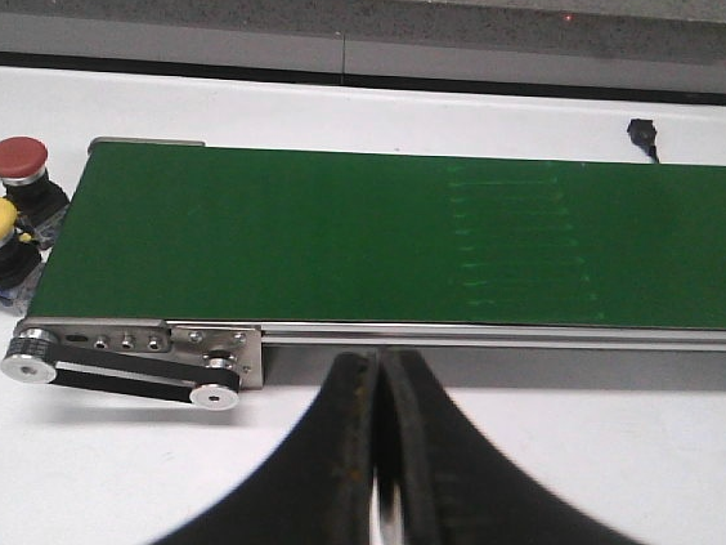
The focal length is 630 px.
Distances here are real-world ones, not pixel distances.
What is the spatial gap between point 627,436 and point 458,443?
1.214 feet

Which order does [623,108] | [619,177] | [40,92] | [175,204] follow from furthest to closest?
1. [623,108]
2. [40,92]
3. [619,177]
4. [175,204]

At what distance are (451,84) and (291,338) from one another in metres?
0.375

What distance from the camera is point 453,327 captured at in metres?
0.369

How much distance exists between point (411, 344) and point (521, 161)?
0.176 m

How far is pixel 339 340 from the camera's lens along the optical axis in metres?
0.373

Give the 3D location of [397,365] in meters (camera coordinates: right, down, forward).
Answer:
(0.006, 0.016, 0.109)

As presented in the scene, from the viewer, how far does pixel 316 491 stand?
2.88 inches

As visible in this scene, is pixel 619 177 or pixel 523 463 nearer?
pixel 523 463

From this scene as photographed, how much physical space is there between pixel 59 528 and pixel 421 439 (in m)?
0.336

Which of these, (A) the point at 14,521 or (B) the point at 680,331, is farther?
(B) the point at 680,331

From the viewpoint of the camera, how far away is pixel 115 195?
415 millimetres

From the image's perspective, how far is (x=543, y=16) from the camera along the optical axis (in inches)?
22.15

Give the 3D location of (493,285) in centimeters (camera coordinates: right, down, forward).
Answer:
(8.1, 0.8, 38.8)

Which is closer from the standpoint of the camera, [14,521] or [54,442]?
[14,521]

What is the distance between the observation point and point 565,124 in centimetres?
61.0

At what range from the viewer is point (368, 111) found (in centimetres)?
60.3

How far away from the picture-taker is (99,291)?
0.365 metres

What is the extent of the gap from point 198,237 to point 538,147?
13.41 inches

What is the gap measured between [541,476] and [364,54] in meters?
0.412

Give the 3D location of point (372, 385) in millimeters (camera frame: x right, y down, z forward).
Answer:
(2, 18, 103)

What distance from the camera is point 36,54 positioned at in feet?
2.014

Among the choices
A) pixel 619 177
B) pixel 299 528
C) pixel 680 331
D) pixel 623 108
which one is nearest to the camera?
pixel 299 528
